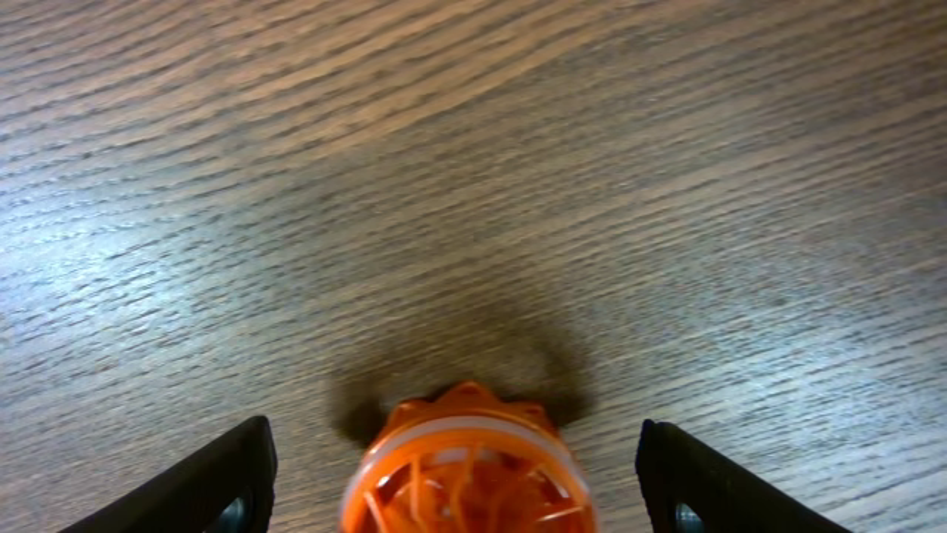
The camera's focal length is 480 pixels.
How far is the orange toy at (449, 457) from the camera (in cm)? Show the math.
Physical size ~ 3.9 cm
Opposite edges: (364, 457), (571, 457)
Size in pixels = 571 - 364 = 207 px
Distance from the camera = focal length * physical size / size in pixels = 480 * 3.9 / 207 = 9.0 cm
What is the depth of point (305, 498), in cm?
11.5
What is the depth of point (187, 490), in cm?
6.4
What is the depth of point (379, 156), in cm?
10.3
